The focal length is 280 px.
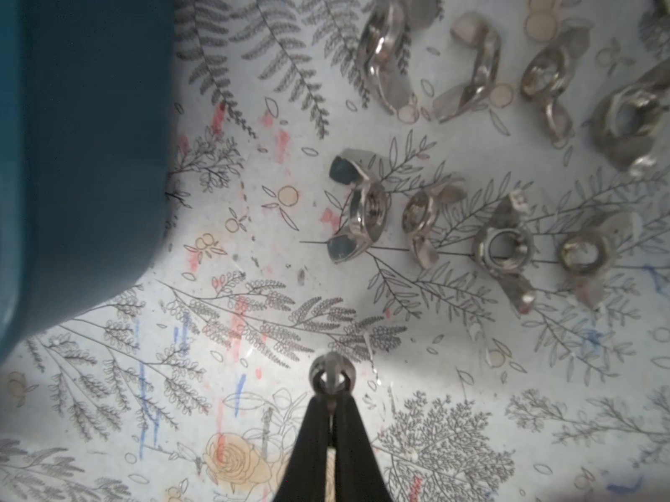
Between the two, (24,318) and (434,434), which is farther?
(434,434)

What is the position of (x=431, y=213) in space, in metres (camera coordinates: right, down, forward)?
(0.035, -0.013, 0.102)

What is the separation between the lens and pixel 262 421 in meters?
0.132

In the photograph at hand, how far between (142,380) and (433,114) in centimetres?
17.1

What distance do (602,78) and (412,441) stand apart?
0.152 meters

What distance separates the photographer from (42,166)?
61 millimetres

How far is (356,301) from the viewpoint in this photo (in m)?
0.120

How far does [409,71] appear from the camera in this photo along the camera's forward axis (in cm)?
10.6

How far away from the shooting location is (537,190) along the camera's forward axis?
108mm

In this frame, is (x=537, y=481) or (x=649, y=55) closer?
(x=649, y=55)

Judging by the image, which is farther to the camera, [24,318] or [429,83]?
[429,83]

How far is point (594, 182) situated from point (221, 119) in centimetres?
14.5

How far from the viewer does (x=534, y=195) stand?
108 millimetres

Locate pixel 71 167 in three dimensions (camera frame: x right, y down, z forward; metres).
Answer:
(-0.065, -0.019, 0.069)

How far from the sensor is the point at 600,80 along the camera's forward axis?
0.332 ft

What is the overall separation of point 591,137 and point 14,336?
0.182 metres

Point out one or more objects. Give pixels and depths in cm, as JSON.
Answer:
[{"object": "box", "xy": [63, 130], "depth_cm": 6.5}]

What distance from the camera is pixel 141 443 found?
0.141 meters
